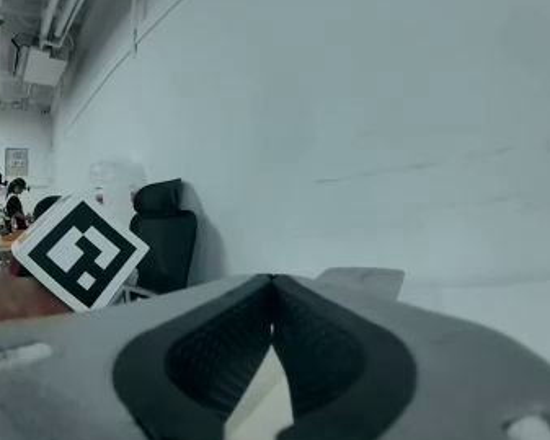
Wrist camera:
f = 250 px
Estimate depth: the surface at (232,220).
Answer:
It's 96.8 cm away.
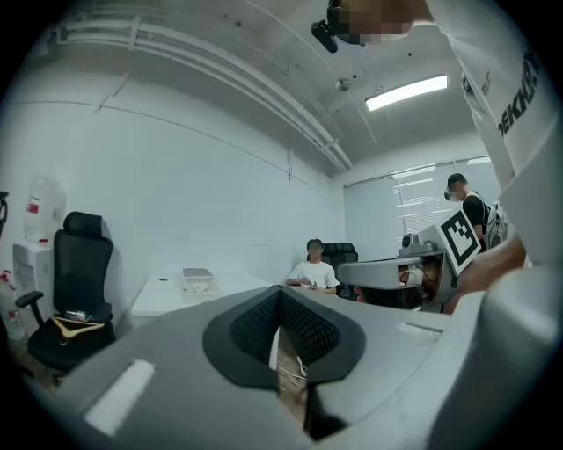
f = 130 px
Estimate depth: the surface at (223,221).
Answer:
It's 122.7 cm away.
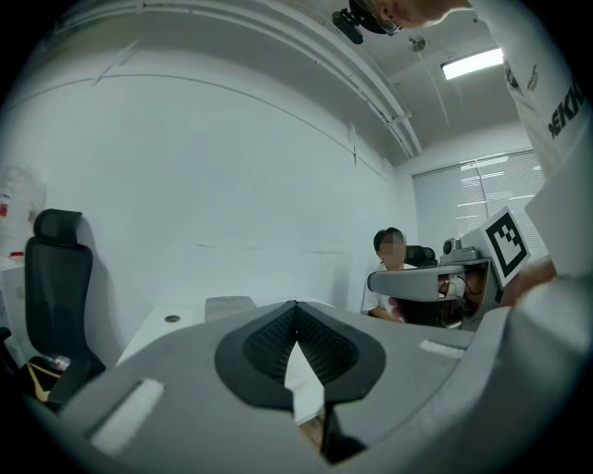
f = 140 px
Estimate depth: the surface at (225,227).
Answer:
It's 66.6 cm away.
